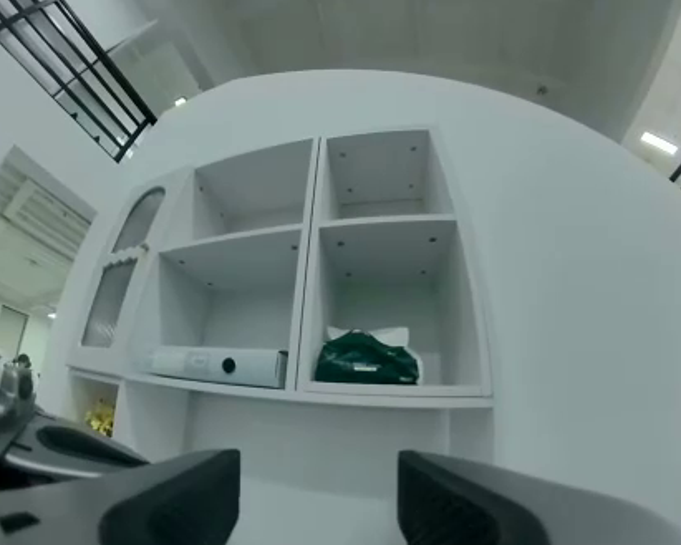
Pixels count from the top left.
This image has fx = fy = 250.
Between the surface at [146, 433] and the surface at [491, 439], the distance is 697 millimetres.
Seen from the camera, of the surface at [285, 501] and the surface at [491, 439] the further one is the surface at [285, 501].
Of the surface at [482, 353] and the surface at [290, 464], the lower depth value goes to the surface at [482, 353].
